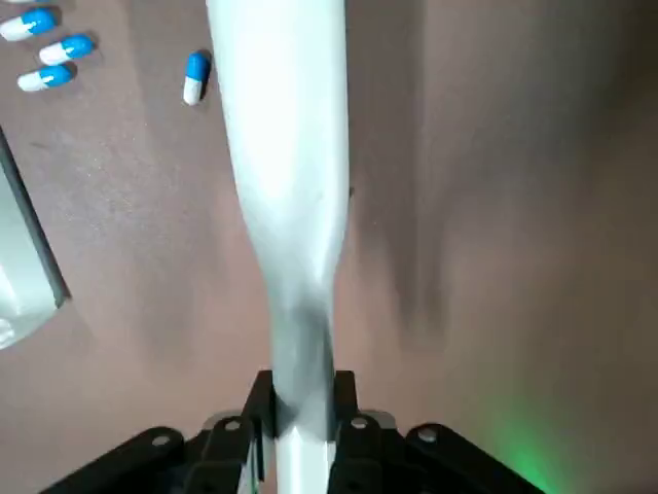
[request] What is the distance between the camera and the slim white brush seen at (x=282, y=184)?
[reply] Roughly 11.4 cm
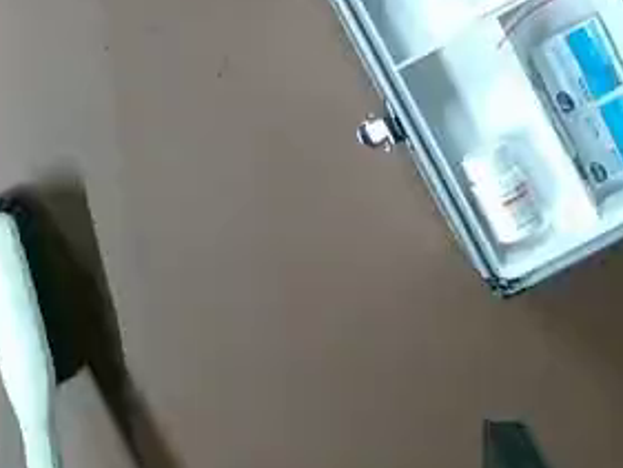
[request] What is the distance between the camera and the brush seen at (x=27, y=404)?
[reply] Roughly 61.7 cm
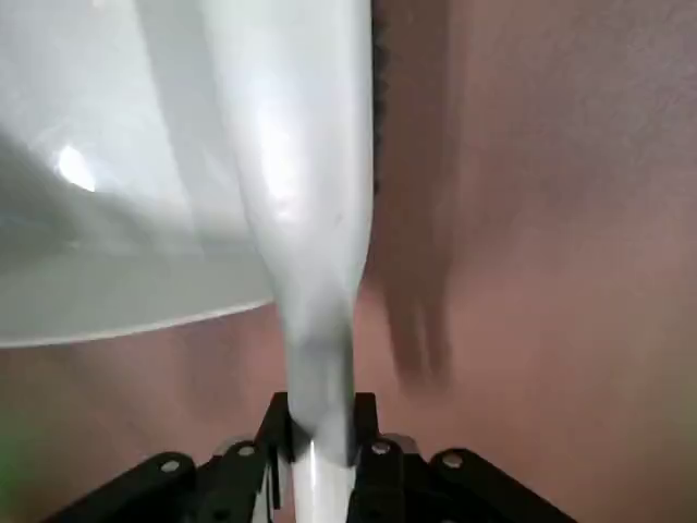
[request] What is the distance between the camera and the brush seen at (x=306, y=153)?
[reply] Roughly 10.6 cm
